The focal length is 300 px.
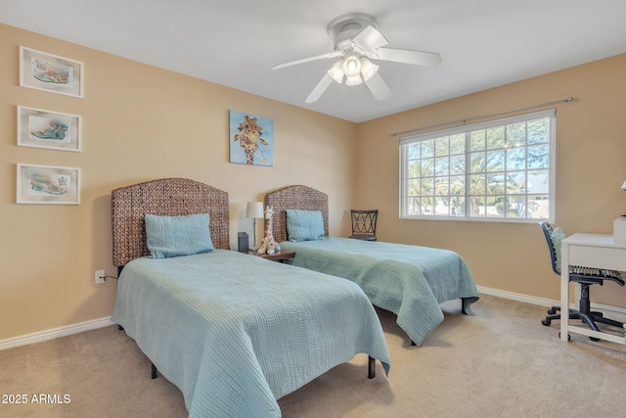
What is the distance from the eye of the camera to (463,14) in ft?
6.87

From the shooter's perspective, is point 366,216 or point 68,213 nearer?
point 68,213

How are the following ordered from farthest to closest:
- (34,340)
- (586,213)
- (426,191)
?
(426,191)
(586,213)
(34,340)

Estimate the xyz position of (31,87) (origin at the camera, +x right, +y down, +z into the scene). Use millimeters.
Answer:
(-2207, -952, 2332)

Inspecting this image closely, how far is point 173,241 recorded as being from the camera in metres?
2.63

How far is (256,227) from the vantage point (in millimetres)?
3635

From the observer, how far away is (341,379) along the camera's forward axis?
6.01ft

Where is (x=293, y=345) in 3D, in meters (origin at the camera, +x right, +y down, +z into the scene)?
(-0.09, 0.65, 1.42)

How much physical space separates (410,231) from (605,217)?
2.02 meters

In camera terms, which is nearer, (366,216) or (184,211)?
(184,211)

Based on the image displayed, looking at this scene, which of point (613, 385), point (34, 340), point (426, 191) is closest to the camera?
point (613, 385)

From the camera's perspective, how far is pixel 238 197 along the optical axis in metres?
3.54

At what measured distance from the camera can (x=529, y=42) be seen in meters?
2.46

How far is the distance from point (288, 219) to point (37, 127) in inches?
98.6

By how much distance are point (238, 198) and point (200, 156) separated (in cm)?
64

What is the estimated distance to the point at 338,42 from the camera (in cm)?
216

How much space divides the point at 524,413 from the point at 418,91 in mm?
3162

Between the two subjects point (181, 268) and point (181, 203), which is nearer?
point (181, 268)

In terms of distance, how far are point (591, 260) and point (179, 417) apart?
289 cm

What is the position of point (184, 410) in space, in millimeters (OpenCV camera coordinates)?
(-676, 1058, 1561)

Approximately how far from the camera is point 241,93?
11.6ft

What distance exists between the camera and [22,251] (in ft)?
7.54

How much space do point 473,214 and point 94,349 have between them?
4.04 meters
